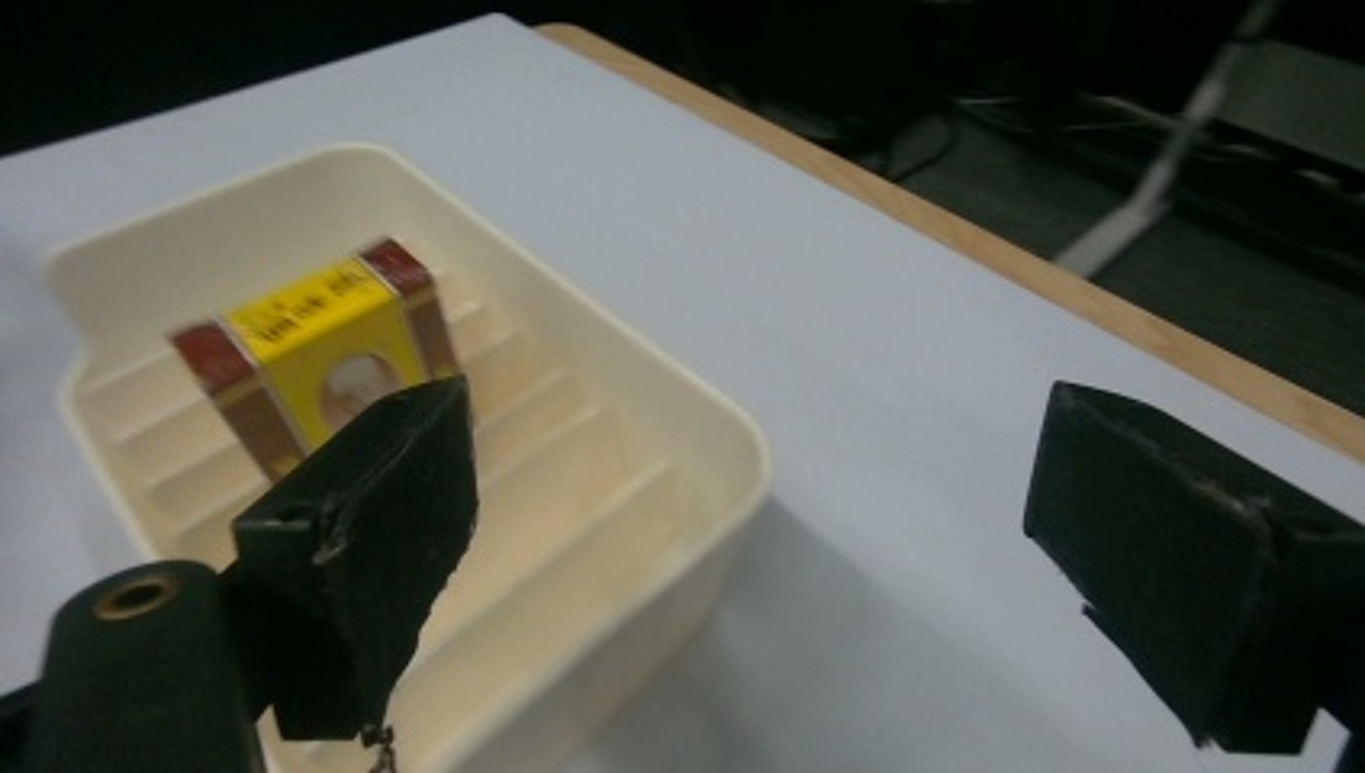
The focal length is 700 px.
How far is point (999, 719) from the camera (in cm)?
23.1
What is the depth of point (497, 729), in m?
0.14
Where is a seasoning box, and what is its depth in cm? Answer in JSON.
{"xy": [339, 339], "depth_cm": 17.1}
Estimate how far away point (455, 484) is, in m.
0.09
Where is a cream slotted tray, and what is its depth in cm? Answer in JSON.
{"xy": [622, 455], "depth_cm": 24.3}
